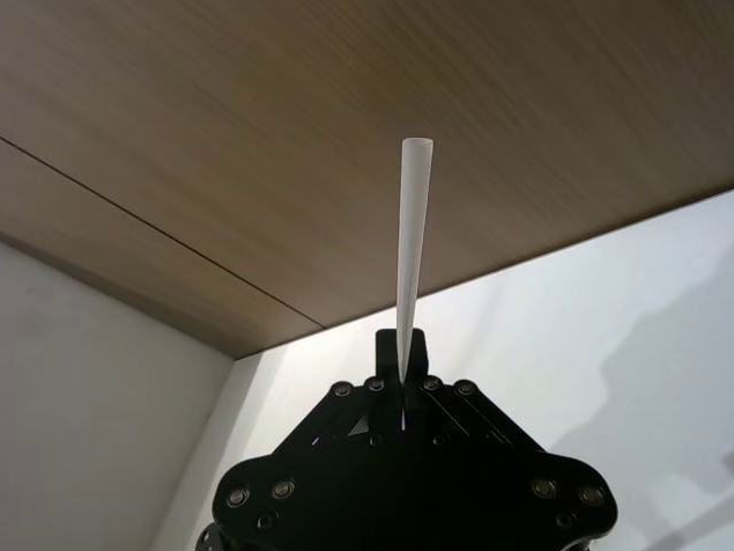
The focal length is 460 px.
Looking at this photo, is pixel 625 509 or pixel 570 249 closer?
pixel 625 509

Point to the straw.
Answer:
(410,255)

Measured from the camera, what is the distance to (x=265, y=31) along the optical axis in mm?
284

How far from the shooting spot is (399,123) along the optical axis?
31.5cm

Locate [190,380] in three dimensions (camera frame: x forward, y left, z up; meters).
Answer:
(0.848, 0.331, -0.196)

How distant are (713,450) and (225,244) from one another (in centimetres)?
45.3

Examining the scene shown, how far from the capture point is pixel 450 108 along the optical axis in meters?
0.295

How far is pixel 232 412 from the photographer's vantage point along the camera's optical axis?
77.8 centimetres

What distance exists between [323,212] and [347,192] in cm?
4.0

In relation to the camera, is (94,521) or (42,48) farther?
(94,521)

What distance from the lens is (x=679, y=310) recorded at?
27.7 cm

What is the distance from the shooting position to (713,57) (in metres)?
0.231

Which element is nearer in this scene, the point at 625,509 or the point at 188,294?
the point at 625,509

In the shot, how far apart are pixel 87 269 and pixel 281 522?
2.256ft

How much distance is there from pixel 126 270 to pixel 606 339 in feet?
1.972

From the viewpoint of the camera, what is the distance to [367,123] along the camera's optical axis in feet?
1.056

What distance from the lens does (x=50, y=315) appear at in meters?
0.756

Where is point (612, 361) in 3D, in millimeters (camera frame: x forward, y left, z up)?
(295, -161, -57)
